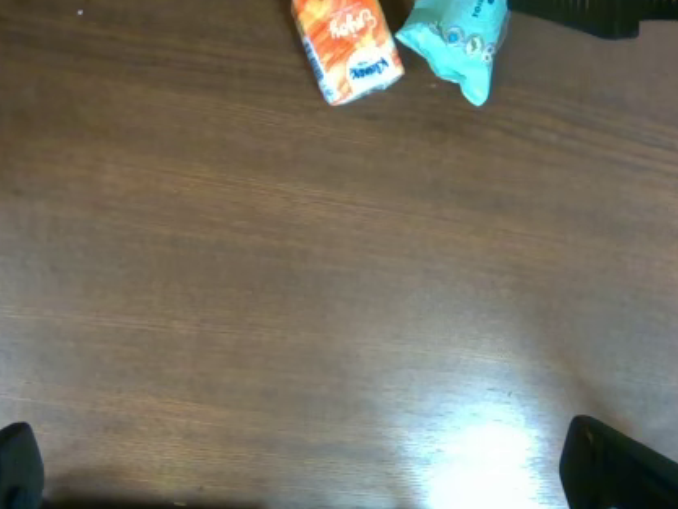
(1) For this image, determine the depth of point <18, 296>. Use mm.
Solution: Approximately 345 mm
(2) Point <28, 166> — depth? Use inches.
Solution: Approximately 13.3 in
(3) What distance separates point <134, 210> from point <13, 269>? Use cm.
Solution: Approximately 9.0 cm
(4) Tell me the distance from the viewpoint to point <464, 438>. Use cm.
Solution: Approximately 43.0 cm
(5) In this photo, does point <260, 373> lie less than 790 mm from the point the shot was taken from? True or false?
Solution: True
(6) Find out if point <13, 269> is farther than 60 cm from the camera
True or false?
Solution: False
